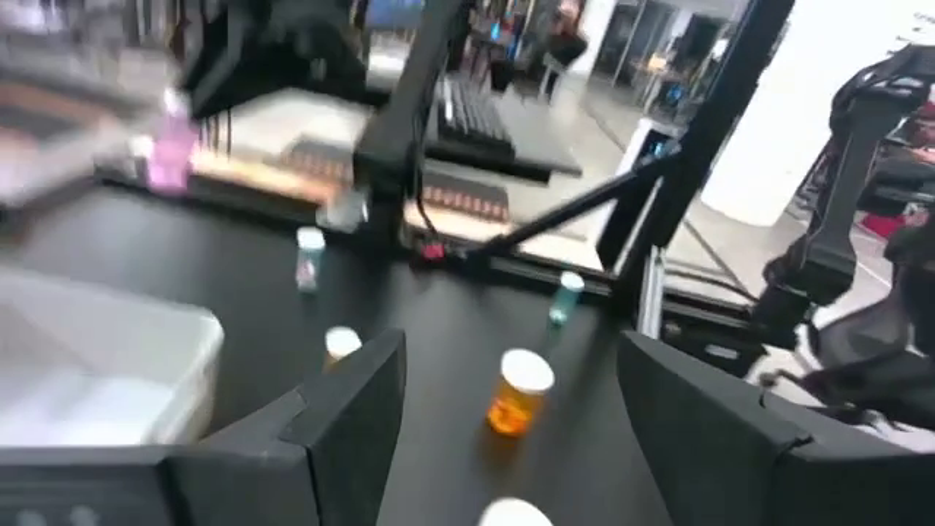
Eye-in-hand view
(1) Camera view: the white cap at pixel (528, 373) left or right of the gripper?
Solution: right
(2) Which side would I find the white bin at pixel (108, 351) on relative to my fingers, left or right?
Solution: left
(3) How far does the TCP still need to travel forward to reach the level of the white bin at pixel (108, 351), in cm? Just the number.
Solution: 21.5
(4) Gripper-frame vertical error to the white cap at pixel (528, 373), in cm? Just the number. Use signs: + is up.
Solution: -17.3
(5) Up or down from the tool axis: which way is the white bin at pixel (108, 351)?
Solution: down
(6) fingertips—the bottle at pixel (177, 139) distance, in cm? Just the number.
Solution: 31.2
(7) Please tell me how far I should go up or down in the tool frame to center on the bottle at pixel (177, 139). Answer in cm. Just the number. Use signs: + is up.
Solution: 2.8
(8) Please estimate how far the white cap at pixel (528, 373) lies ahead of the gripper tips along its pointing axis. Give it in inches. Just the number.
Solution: 10.3
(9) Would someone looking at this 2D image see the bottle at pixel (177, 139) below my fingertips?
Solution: no
